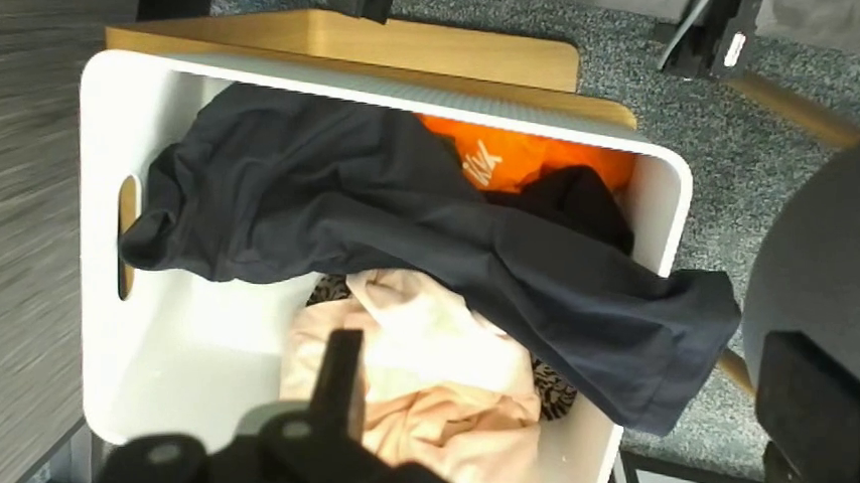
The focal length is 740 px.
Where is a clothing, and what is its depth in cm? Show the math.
Location: (304, 185)
Edge pixels: (159, 154), (729, 337)
Size in the image = √((729 − 159)² + (337 − 154)²) = 599 px
Real size ≈ 42.2 cm
Distance = focal length × real size / size in the image = 740 × 42.2 / 599 = 52.1 cm
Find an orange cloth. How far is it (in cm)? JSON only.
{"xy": [510, 157], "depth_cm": 54.9}
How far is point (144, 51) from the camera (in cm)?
49.7
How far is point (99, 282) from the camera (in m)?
0.53
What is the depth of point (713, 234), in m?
1.26
